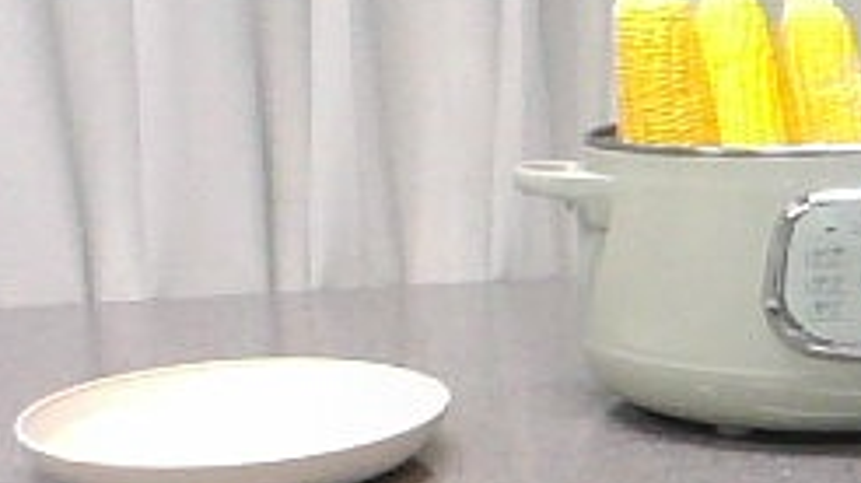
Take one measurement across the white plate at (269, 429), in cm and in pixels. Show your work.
Physical span ≈ 18.3 cm
Edge pixels: (27, 450), (442, 415)
Span in the image = √((442 − 27)² + (450 − 415)²) = 416 px
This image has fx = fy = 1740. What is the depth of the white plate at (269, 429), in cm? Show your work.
Depth = focal length × physical span ÷ span in the image = 1740 × 18.3 ÷ 416 = 76.5 cm
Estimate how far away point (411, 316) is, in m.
1.129
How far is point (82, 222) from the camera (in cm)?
122.8
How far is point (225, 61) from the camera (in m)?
1.201
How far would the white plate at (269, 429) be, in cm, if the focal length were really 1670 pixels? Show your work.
Depth = focal length × physical span ÷ span in the image = 1670 × 18.3 ÷ 416 = 73.5 cm
